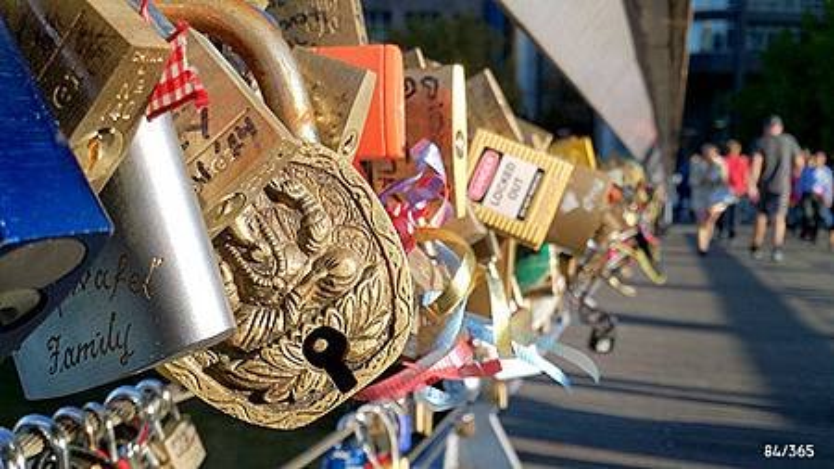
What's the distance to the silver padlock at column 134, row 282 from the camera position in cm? 39.7
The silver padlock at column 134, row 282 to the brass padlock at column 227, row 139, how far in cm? 4.2
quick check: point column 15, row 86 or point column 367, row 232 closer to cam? point column 15, row 86
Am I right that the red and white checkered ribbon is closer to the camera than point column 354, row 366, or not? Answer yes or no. Yes.
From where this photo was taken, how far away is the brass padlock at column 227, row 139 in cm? 42.0
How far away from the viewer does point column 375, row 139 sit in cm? 55.8
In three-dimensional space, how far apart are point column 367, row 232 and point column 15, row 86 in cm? 13.4
